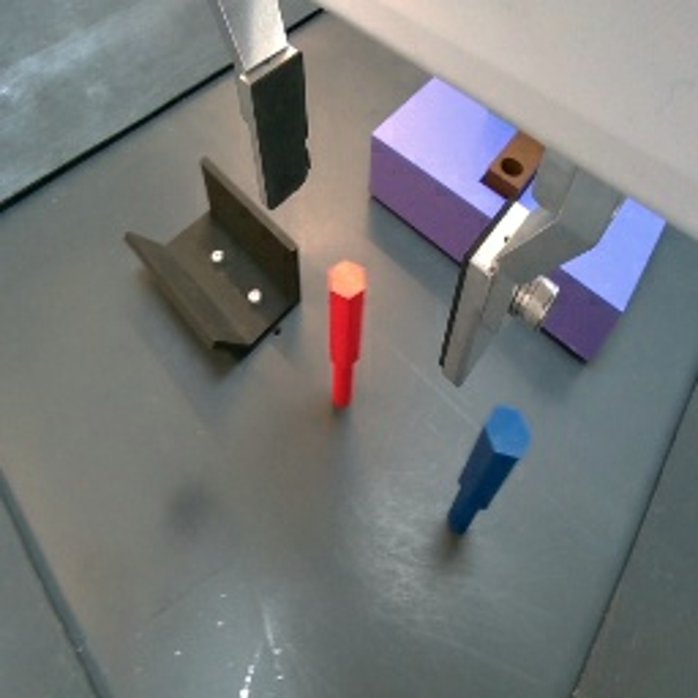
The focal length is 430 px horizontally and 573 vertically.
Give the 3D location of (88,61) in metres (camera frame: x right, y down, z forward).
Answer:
(-0.266, -0.227, 0.444)

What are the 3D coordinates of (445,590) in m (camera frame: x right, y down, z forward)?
(0.066, 0.115, 0.268)

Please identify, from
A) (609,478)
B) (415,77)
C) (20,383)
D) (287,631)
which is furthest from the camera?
(415,77)

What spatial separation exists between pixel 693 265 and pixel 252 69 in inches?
17.19

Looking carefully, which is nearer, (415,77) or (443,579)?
(443,579)

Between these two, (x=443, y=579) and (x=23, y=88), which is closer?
(x=443, y=579)

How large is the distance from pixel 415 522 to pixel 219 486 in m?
0.136

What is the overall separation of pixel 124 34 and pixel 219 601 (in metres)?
0.454

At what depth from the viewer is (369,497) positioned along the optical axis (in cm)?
29.3

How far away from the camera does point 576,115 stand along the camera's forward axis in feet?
0.199

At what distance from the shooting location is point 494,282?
110 mm

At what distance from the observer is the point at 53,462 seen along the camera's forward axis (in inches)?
11.81

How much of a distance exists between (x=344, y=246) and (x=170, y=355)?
16.9 centimetres

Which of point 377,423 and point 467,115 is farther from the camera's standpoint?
point 467,115

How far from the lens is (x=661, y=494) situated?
283mm

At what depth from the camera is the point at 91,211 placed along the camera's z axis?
0.412 m

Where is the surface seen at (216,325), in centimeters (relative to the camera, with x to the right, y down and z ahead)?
(-9.5, -1.3, 32.4)

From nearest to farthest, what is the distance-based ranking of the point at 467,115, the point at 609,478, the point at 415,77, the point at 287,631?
the point at 287,631 → the point at 609,478 → the point at 467,115 → the point at 415,77

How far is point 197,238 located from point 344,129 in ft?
0.636

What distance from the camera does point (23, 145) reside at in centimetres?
41.9

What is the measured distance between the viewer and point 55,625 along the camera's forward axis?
245mm

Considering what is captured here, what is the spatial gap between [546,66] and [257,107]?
11.4 centimetres

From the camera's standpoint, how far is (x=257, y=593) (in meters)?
0.265
